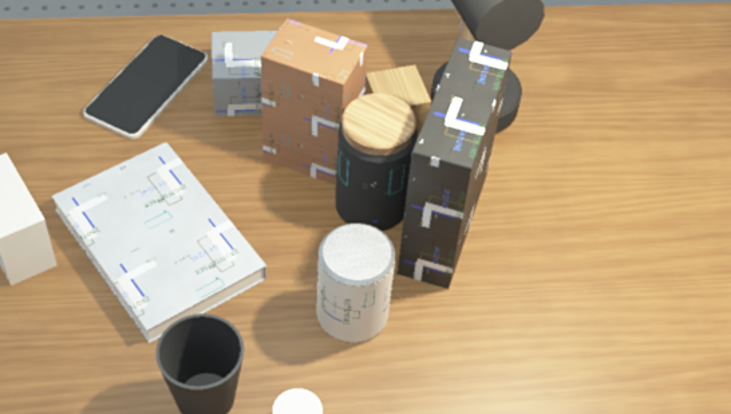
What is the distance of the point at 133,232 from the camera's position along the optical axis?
121.1 cm

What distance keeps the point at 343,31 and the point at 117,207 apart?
0.394 metres

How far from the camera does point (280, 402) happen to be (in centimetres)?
109.2

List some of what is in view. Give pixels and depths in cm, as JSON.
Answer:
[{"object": "phone", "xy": [145, 86], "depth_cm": 136.5}, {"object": "box", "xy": [308, 97], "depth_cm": 120.3}]

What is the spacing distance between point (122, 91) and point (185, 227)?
231 mm

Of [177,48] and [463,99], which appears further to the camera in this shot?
[177,48]

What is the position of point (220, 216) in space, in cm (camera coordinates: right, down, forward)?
(-15.5, 1.0, 123.0)

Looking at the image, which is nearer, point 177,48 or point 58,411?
point 58,411

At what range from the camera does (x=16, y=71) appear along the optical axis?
1.380m

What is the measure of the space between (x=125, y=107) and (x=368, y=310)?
419 millimetres

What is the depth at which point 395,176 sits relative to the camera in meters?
1.183

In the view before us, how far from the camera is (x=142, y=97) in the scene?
1354 mm

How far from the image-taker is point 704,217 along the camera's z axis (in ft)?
4.247

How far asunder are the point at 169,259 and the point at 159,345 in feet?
0.513

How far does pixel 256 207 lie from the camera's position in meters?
1.272

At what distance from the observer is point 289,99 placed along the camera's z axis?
1.218 meters

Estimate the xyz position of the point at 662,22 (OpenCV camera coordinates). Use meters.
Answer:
(0.389, -0.242, 1.496)
